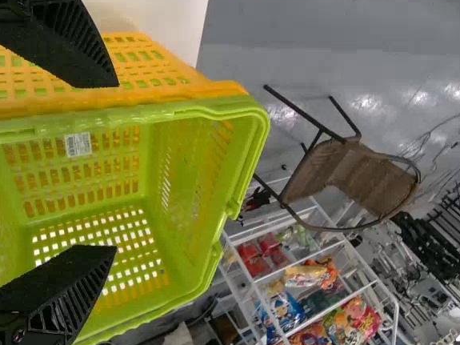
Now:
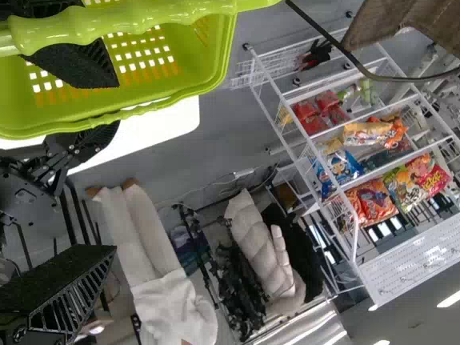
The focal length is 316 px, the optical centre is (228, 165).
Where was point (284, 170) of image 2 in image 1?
[224, 301]
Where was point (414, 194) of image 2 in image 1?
[353, 338]
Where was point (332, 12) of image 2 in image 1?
[270, 165]
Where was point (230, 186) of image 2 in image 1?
[166, 320]
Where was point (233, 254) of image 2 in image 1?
out of view
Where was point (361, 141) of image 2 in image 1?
[300, 283]
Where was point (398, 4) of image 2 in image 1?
[323, 170]
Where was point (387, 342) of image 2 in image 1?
out of view
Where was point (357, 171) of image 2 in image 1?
[298, 314]
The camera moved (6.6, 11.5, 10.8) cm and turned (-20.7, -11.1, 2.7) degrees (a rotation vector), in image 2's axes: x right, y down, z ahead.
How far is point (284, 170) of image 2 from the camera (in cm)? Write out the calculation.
In image 1: (224, 301)
Lens distortion: small
With the camera's turn undone = (224, 301) rotated by (20.7, 11.1, -2.7) degrees = (288, 179)
Parallax in y = 179 - 170 = 9 px, too small to triangulate
Depth: about 377.4 cm
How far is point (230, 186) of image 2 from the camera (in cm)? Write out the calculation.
In image 1: (166, 320)
Lens distortion: small
With the camera's turn undone = (166, 320) rotated by (20.7, 11.1, -2.7) degrees = (236, 194)
Parallax in y = 194 - 186 = 8 px, too small to triangulate
Depth: about 353.9 cm
